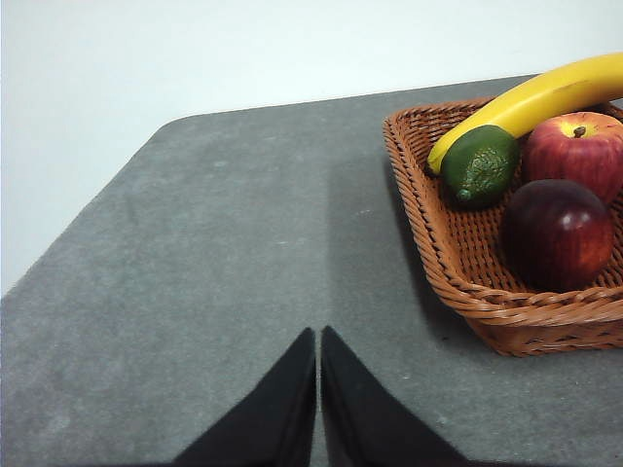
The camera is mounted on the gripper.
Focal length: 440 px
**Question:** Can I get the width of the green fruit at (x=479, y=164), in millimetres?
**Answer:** approx. 53 millimetres

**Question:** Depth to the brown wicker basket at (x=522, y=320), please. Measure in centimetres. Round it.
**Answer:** approx. 20 centimetres

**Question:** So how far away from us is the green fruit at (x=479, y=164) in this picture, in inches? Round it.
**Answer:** approx. 13 inches

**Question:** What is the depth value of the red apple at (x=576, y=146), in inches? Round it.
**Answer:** approx. 12 inches

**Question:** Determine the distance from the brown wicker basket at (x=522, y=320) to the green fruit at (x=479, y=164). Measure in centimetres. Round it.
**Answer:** approx. 17 centimetres

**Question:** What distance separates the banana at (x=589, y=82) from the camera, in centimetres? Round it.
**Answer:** approx. 36 centimetres

